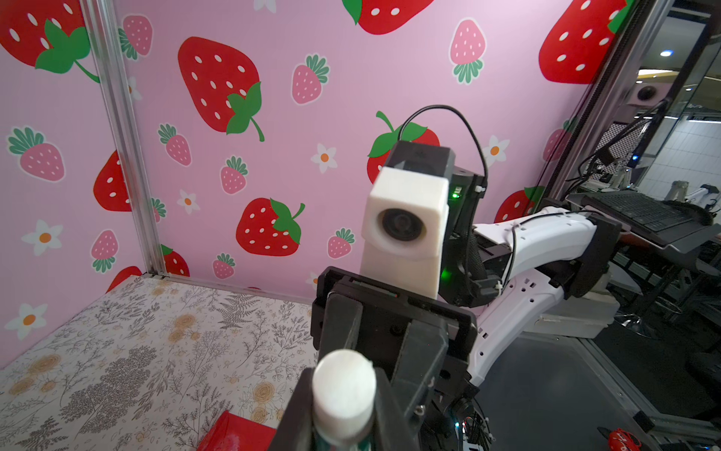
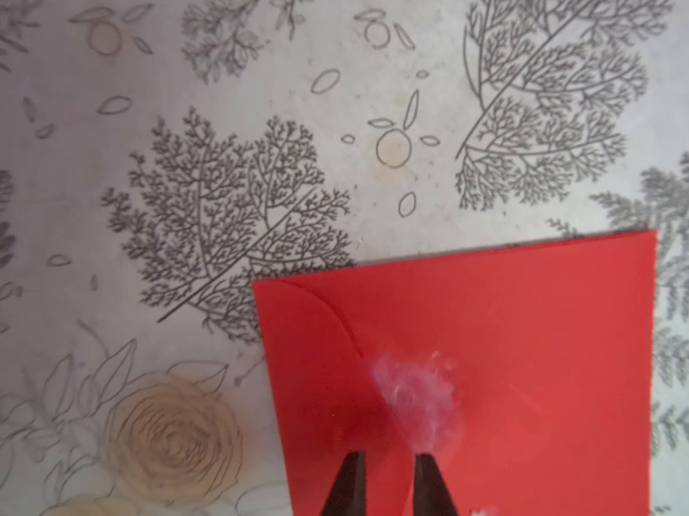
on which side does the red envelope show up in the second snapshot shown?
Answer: right
